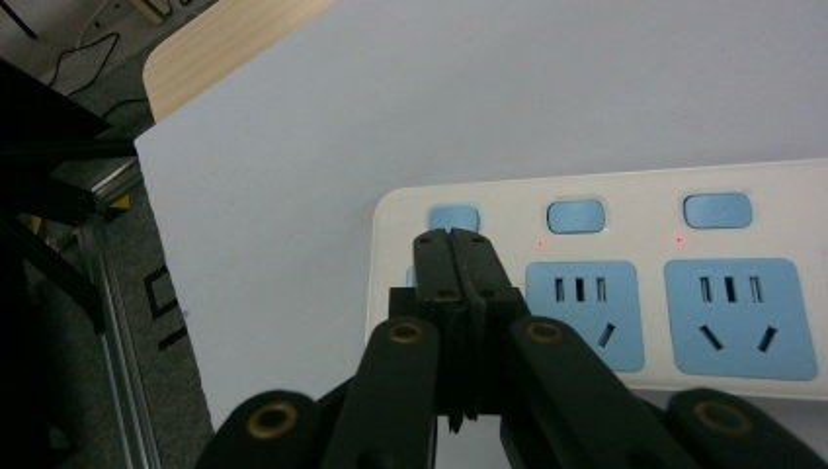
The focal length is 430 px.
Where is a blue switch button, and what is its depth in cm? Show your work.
Position in the image: (713, 210)
Edges: (717, 194), (717, 227)
Apparent size = 227 − 194 = 33 px
Real size ≈ 1.1 cm
Depth = focal length × real size ÷ apparent size = 430 × 1.1 ÷ 33 = 14.3 cm
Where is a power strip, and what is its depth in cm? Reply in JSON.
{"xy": [670, 258], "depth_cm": 13.2}
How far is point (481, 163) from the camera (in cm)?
19.3
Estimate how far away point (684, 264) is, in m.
0.13
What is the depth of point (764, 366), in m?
0.12
